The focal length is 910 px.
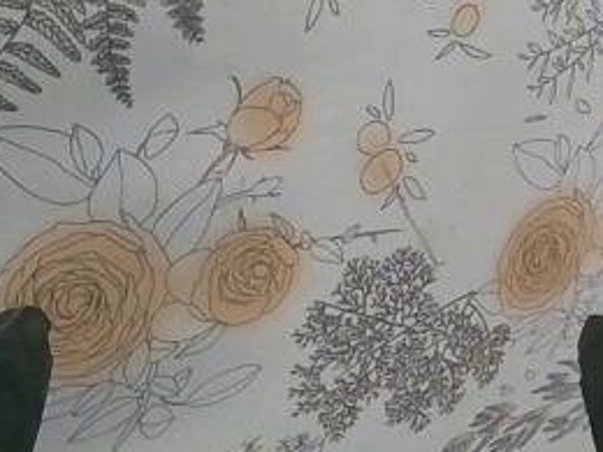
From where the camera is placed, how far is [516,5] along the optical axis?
228 mm

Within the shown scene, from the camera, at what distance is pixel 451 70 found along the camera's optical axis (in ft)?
0.740

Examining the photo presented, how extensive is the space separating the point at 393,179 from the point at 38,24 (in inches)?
3.88

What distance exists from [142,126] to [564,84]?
125 millimetres

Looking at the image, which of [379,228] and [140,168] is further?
[379,228]

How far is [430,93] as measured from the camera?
0.225 m

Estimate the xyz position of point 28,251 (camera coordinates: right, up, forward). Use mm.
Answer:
(-55, -5, 184)

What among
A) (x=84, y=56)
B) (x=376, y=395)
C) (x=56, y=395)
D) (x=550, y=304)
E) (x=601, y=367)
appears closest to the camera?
(x=601, y=367)

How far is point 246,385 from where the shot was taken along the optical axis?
0.233 m

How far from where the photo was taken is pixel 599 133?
26.7 centimetres

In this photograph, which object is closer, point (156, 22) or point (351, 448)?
point (156, 22)

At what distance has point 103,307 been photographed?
20.0cm

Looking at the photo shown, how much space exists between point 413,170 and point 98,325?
0.088 m

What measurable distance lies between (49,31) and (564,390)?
223 mm

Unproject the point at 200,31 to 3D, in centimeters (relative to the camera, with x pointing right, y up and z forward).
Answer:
(-2.0, 3.9, 18.5)

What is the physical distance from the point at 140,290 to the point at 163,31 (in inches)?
2.29

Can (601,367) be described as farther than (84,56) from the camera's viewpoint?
No

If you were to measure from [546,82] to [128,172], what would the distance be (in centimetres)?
12.0

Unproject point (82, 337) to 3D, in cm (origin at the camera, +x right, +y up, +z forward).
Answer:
(-4.8, -2.4, 20.0)

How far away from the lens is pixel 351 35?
205mm

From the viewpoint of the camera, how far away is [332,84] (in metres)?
0.208

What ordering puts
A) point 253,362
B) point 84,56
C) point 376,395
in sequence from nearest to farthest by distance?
point 84,56 → point 253,362 → point 376,395

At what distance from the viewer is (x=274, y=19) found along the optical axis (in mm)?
193
